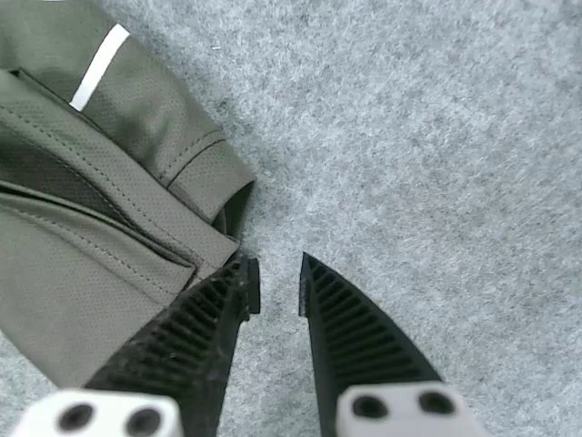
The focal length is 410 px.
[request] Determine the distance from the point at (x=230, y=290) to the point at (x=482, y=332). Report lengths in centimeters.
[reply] 15.2 centimeters or so.
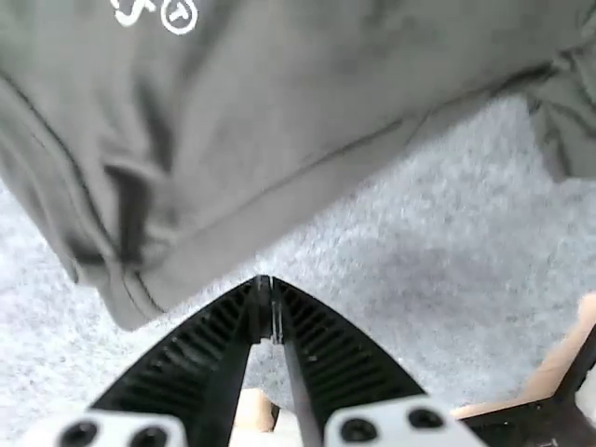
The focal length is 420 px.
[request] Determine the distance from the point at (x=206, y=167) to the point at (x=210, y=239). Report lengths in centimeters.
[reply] 3.5 centimeters or so.
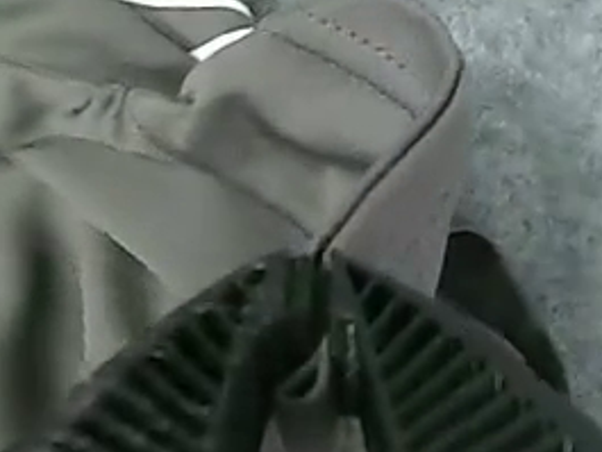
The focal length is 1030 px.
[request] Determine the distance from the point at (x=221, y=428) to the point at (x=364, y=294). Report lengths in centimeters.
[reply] 3.0 centimeters or so.
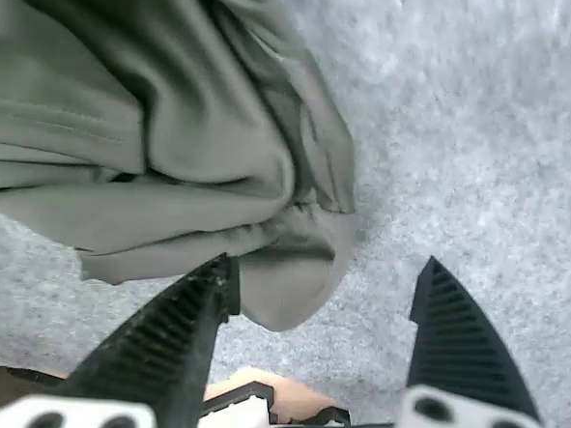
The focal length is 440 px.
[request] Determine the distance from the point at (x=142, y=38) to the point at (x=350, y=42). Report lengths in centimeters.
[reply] 7.2 centimeters or so.
